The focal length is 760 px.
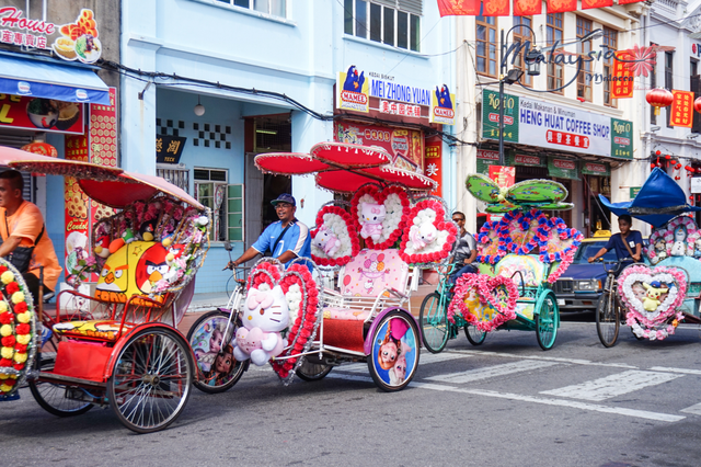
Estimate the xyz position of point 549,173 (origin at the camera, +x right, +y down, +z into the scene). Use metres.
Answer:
(6.11, -1.83, 23.41)

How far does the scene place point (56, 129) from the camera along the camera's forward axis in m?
12.3

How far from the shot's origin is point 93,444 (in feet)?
17.9

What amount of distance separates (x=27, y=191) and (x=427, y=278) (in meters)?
7.67

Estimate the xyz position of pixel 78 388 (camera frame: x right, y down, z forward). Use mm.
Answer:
(-2099, 1195, 5875)

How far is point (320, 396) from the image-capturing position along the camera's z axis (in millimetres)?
7359

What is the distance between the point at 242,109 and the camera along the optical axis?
17281mm

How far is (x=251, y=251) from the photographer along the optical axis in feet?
25.3

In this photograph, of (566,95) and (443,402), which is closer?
(443,402)

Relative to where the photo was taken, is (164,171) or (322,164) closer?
(322,164)

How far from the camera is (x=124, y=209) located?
7016 mm

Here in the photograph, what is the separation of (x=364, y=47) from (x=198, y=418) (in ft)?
42.1

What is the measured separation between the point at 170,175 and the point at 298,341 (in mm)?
9493

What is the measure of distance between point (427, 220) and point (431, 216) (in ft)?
0.21

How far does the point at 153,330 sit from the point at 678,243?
8454 mm

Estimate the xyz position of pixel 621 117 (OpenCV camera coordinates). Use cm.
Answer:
(950, -405, 2670)

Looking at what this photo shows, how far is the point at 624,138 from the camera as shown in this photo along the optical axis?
86.3 feet

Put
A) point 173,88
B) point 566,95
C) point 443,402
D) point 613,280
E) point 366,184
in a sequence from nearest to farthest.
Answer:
point 443,402
point 366,184
point 613,280
point 173,88
point 566,95

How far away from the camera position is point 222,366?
23.4 feet

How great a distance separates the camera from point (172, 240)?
6.62 m

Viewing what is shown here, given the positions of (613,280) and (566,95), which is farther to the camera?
(566,95)

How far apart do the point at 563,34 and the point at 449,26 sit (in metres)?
5.78

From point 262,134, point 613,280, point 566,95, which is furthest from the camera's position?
point 566,95
